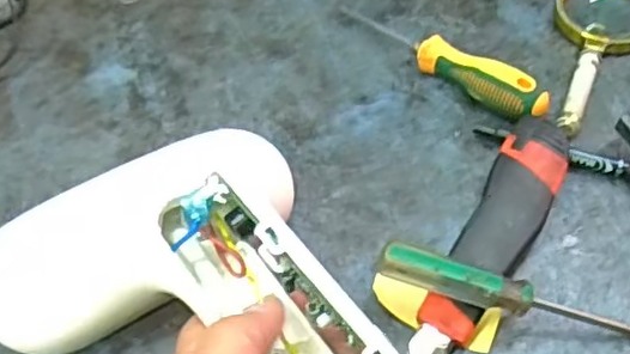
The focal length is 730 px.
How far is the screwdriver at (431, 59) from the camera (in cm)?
46.8
